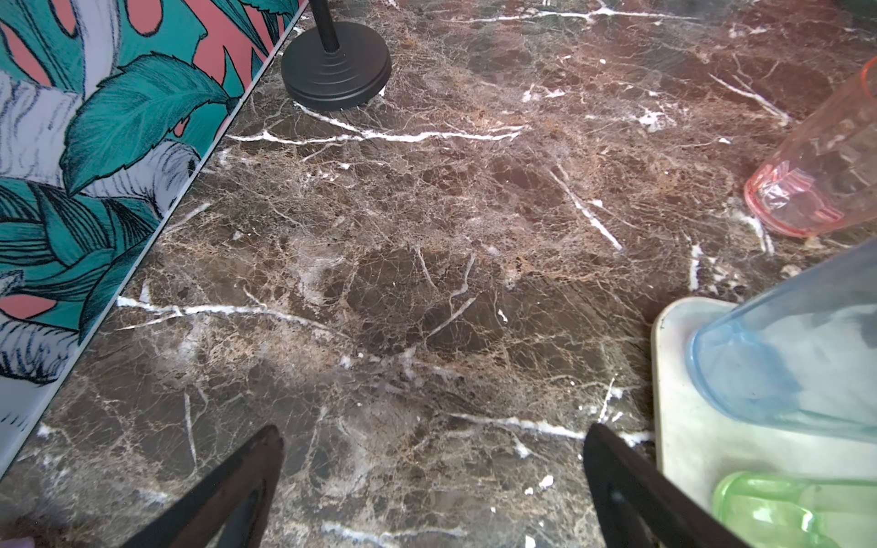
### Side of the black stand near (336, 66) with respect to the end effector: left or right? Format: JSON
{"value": "left"}

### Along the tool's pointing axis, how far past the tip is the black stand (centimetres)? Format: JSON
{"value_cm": 29.7}

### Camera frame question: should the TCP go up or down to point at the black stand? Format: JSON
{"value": "up"}

